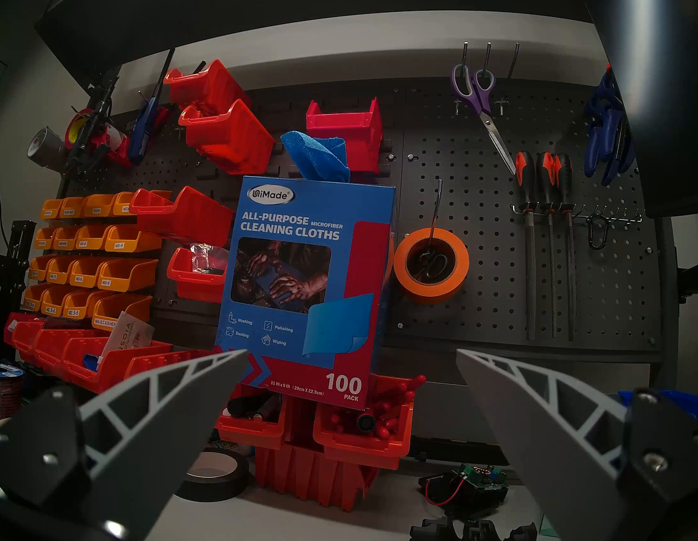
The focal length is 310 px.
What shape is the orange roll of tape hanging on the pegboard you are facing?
A round ring

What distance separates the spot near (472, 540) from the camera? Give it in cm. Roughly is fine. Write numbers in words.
Twenty-six centimetres

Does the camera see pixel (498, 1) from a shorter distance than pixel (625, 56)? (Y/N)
N

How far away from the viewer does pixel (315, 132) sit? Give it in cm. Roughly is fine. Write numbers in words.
Forty-six centimetres

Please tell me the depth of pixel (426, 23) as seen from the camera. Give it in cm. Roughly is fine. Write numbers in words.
Seventy-three centimetres

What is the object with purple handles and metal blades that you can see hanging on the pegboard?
A pair of scissors

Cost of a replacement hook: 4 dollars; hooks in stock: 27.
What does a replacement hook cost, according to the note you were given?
A replacement hook costs 4 dollars.

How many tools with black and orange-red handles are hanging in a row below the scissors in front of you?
There are three of them.

